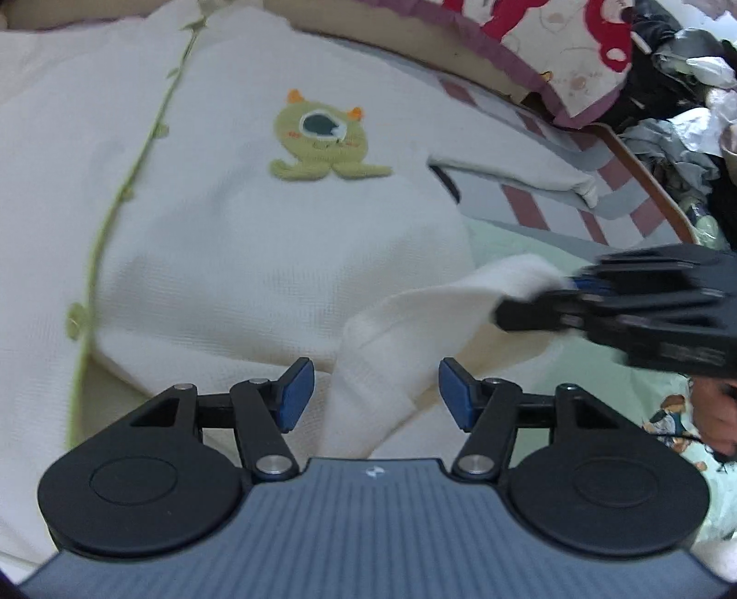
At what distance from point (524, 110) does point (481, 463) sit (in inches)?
30.51

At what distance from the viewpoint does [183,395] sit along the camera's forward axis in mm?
83

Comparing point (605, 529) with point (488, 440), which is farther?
point (488, 440)

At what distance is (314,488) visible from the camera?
0.056m

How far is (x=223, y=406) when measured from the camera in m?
0.086

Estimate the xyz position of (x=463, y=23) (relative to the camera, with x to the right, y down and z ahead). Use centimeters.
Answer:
(14.6, -45.4, 43.3)

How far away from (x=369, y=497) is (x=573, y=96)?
84.6 cm

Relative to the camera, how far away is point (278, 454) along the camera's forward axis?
0.066 meters

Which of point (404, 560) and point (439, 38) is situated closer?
point (404, 560)

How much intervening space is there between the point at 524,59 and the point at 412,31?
23.8 cm

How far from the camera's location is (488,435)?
7.1 cm

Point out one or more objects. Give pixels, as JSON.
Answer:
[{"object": "cream knit cardigan", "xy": [240, 240]}]

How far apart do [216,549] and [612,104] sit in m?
0.938

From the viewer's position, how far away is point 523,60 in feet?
1.665

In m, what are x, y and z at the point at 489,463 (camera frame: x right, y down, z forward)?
(0.023, 0.035, 0.061)

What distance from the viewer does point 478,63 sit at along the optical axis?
1.684 feet

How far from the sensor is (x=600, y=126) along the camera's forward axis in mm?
644

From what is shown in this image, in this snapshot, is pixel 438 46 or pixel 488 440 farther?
pixel 438 46
